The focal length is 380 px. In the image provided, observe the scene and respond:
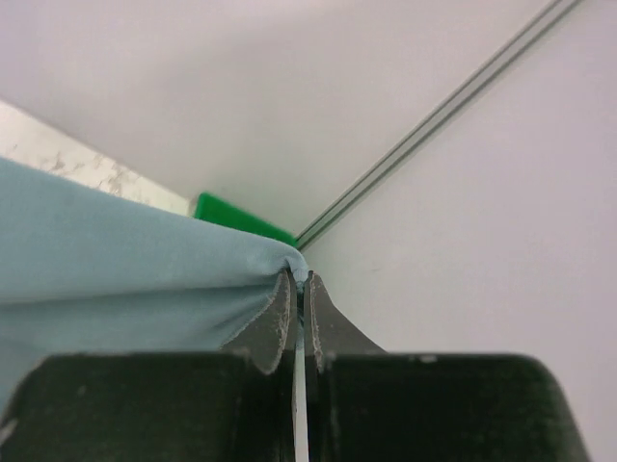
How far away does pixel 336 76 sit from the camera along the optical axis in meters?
0.645

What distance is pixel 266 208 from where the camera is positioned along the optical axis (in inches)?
33.72

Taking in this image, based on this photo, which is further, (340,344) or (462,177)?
(462,177)

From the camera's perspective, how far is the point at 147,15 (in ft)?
1.945

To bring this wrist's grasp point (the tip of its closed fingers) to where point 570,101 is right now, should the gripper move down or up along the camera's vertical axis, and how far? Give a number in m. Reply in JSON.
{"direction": "up", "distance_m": 0.186}

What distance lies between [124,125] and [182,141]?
0.113 m

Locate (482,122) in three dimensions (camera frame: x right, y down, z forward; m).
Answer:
(0.273, -0.170, 0.582)

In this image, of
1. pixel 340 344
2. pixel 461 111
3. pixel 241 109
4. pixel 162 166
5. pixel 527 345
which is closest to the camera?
pixel 340 344

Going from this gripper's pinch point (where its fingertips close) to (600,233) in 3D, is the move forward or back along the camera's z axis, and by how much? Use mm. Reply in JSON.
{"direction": "forward", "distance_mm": 227}

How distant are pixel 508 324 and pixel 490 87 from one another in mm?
394

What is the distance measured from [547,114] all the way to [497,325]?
28.9 centimetres

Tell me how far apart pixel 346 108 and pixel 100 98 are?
455 mm

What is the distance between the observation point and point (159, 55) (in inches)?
24.97

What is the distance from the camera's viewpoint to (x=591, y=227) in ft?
1.264

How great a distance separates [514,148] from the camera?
1.680ft

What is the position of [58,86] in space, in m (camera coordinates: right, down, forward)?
(-0.453, -0.266, 0.680)

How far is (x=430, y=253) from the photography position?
1.801 feet

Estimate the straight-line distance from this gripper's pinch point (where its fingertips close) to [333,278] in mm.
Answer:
594

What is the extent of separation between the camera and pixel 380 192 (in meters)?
0.735

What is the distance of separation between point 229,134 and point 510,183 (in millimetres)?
497

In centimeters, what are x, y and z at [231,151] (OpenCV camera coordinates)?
(-15.1, -16.2, 75.9)

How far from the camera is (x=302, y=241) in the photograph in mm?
898

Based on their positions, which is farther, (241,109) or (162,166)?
(162,166)

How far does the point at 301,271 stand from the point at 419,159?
587mm

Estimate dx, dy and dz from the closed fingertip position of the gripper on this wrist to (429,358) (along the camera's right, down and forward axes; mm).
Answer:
(13, -9, -115)

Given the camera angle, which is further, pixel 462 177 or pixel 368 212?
pixel 368 212

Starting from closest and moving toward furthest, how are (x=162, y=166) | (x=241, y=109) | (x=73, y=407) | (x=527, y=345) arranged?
(x=73, y=407) < (x=527, y=345) < (x=241, y=109) < (x=162, y=166)
